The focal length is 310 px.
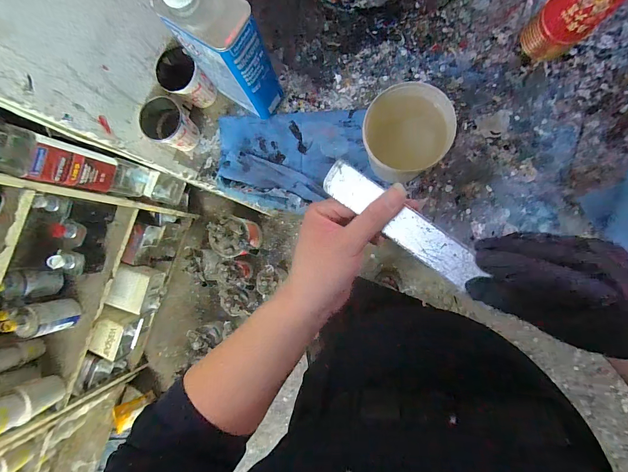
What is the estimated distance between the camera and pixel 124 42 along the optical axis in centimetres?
40.8

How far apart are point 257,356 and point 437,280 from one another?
19.2 centimetres

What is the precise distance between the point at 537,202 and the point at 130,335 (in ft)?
4.401

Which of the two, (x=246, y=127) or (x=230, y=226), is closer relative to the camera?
(x=246, y=127)

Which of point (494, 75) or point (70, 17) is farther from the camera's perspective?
point (494, 75)

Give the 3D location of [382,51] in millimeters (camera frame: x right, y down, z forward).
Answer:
(111, -298, 494)

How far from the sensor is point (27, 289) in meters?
0.893

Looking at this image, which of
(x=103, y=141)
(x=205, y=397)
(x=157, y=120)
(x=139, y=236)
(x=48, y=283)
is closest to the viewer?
(x=205, y=397)

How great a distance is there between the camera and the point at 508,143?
1.532 feet

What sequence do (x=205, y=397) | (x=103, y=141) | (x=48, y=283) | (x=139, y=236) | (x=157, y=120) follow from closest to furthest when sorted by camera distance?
(x=205, y=397)
(x=103, y=141)
(x=157, y=120)
(x=48, y=283)
(x=139, y=236)

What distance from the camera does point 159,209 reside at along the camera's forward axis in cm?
118.8

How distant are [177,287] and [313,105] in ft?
3.985

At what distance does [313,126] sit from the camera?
0.516m

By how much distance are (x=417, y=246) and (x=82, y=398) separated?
138.0 cm

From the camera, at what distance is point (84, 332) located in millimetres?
1024

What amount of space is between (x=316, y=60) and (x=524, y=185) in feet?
1.265

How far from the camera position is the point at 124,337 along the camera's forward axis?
1.164 meters

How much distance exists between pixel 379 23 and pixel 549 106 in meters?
0.292

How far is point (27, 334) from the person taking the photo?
868mm

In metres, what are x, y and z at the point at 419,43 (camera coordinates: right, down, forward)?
(0.168, -0.305, 0.486)

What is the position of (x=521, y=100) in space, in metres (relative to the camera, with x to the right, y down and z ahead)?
(0.318, -0.208, 0.468)

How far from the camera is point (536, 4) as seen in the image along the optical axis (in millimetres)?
454

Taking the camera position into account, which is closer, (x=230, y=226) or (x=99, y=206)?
(x=99, y=206)
